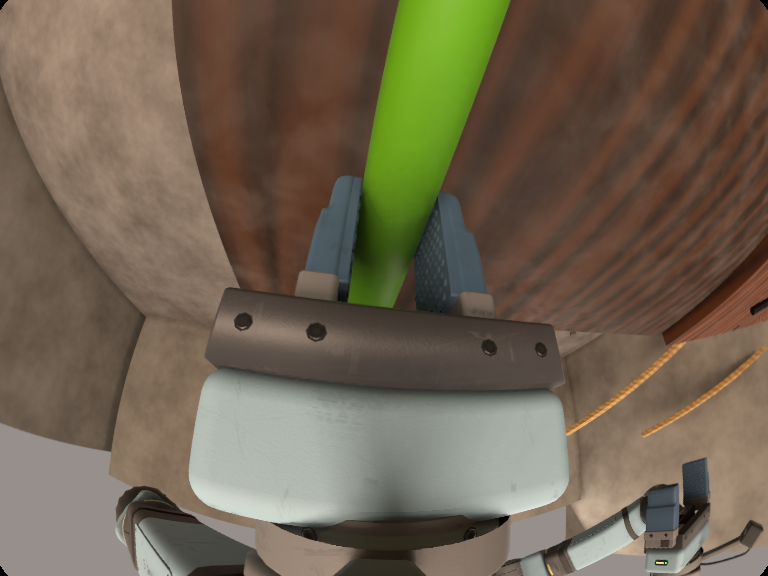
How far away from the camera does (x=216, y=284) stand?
1.276 meters

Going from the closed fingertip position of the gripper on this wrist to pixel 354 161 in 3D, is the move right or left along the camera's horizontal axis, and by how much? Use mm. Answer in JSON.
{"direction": "left", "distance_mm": 20}

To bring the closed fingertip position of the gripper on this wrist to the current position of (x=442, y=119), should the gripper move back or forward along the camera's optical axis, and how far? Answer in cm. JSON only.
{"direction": "back", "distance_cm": 5.6}

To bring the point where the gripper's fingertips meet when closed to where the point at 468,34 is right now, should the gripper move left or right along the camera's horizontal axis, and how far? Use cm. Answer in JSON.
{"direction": "right", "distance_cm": 1.8}

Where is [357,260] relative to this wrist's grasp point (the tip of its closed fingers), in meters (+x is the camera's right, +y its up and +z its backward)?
(-0.016, -0.020, -0.006)

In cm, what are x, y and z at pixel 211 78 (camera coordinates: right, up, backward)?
(-9.1, 11.0, -10.2)

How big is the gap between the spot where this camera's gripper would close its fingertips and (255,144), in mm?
95

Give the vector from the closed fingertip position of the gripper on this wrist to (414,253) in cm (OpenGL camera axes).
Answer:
(1.1, -1.7, -0.2)

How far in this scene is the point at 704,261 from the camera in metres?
0.194

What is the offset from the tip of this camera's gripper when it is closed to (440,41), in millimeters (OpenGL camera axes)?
(11, 29, 75)

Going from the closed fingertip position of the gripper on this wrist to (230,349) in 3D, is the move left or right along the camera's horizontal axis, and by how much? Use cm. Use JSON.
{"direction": "left", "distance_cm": 3.8}

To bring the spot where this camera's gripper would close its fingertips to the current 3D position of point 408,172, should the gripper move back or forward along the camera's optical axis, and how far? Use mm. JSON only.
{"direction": "back", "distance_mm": 41}

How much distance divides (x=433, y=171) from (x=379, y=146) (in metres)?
0.019

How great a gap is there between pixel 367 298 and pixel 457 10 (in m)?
0.131

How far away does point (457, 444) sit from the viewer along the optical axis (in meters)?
0.054

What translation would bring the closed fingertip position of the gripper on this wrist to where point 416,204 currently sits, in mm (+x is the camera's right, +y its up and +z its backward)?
(8, -3, 29)

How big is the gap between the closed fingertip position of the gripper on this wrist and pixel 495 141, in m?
0.078

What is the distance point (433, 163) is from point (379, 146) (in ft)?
0.060

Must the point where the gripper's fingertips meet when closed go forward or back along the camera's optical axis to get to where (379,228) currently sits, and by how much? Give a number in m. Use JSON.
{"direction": "back", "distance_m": 0.018}

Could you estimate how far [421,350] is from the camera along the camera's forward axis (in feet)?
0.215
